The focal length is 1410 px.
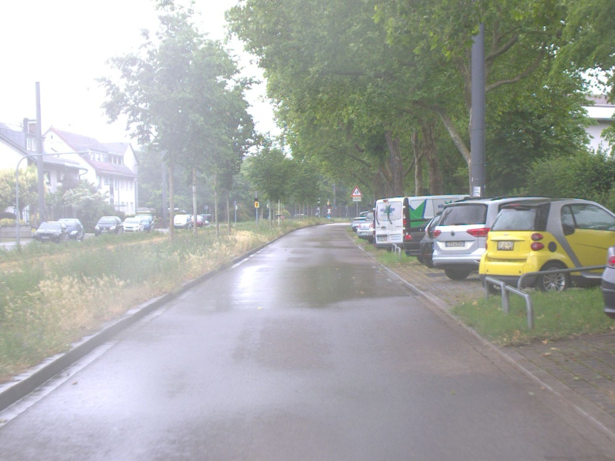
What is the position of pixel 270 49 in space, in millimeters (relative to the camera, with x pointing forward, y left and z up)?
(49983, 1331, 6374)

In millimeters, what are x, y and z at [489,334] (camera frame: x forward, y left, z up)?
(15867, -2052, -1162)

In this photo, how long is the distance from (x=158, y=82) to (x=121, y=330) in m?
17.9

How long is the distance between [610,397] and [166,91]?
23185 mm

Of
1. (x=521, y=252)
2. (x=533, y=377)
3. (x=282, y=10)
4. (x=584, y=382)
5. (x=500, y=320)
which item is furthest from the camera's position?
(x=282, y=10)

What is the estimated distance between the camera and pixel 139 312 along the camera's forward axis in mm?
19096

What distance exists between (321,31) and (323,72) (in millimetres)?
3552

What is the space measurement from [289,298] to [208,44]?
38.2 ft

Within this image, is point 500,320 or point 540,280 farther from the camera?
point 540,280

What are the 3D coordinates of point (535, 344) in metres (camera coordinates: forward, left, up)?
(14.69, -2.37, -1.18)

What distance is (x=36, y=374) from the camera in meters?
11.9

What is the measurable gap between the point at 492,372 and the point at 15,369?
14.0ft

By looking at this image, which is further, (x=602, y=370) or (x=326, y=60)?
(x=326, y=60)

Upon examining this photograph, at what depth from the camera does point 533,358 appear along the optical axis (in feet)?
44.9

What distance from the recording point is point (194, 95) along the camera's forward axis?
32712 millimetres

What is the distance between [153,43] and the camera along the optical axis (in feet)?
111

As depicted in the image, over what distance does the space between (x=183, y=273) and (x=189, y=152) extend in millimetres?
7154

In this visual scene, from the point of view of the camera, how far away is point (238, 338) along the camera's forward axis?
16.3 metres

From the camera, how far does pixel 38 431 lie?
9586 mm

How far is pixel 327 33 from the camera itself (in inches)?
1836

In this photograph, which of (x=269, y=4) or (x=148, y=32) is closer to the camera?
(x=148, y=32)

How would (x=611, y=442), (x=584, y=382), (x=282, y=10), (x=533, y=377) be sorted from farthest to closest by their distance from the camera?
1. (x=282, y=10)
2. (x=533, y=377)
3. (x=584, y=382)
4. (x=611, y=442)

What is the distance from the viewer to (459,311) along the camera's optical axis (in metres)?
19.6
